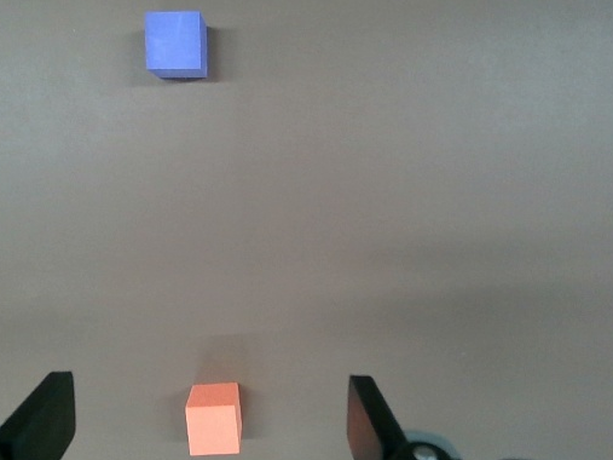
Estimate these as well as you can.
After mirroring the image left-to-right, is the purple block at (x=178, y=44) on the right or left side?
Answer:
right
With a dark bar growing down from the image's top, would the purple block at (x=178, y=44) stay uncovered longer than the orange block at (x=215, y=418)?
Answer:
no
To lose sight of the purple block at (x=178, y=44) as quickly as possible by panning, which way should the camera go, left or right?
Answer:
right
